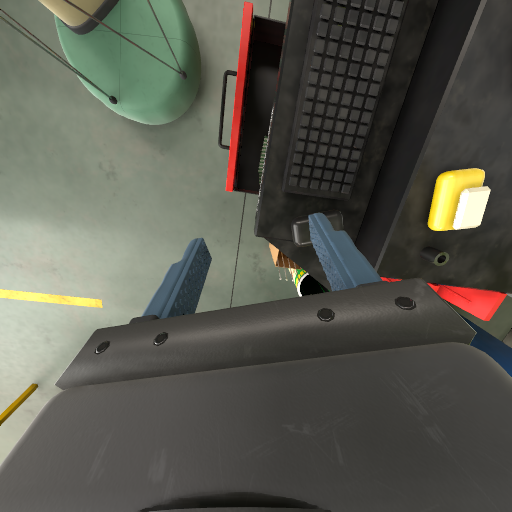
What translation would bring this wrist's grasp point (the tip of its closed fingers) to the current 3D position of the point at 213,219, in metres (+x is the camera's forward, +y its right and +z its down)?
(1.132, -0.264, -0.213)

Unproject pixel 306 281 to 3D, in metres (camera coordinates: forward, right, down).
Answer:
(1.287, 0.313, 0.158)

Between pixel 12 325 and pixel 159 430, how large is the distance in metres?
2.33

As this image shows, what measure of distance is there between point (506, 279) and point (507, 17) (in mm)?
401

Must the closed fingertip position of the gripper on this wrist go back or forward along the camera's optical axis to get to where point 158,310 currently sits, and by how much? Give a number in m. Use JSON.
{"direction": "back", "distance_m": 0.058}

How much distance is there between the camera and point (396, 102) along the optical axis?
35.4 cm

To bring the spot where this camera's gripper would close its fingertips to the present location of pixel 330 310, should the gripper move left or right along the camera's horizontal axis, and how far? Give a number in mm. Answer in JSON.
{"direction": "right", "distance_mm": 20}

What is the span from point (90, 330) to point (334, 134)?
77.87 inches

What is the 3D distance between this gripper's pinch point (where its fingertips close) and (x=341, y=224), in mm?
297

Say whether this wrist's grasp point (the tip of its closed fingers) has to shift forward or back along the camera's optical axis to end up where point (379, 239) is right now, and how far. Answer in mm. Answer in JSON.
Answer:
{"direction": "forward", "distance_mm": 223}

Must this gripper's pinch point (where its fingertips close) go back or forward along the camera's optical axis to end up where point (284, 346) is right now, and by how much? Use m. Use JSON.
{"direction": "back", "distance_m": 0.099}

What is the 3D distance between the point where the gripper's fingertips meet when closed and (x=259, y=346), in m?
0.10

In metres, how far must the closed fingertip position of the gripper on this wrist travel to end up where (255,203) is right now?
1.15

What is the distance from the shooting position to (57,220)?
4.101ft

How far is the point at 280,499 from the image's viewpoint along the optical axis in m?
0.03

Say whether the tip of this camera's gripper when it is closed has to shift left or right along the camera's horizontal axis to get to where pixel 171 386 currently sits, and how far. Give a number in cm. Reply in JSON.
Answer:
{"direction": "left", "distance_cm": 2.1}

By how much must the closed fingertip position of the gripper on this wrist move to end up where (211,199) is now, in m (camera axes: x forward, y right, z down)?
(1.088, -0.267, -0.325)

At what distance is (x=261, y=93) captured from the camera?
0.72m

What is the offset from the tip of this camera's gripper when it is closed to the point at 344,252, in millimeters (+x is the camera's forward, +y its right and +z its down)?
(-54, 41, 11)

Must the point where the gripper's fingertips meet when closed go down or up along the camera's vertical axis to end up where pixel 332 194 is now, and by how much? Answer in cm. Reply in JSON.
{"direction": "up", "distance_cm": 10.3}
